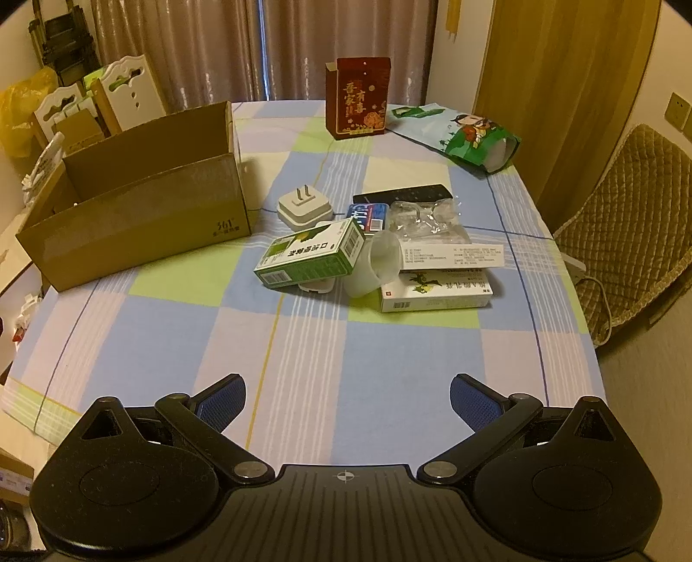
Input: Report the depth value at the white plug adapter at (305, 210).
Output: 417 millimetres
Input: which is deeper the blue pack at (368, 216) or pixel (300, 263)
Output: the blue pack at (368, 216)
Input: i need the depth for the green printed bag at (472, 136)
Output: 504 millimetres
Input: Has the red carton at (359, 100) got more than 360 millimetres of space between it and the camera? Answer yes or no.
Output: yes
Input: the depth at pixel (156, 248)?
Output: 380 millimetres
